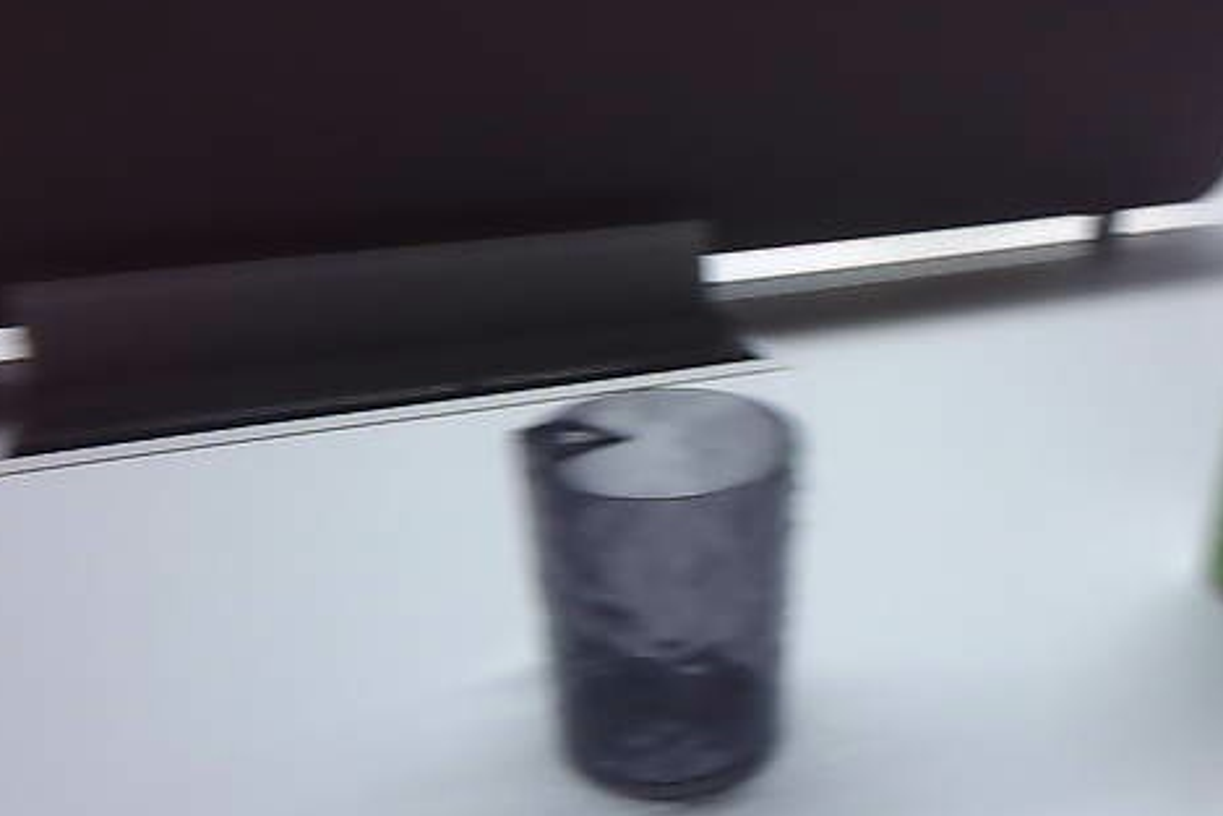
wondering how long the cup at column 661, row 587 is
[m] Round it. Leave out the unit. 0.12
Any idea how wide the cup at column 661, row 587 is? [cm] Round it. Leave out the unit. 7
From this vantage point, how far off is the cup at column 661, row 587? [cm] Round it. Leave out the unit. 31
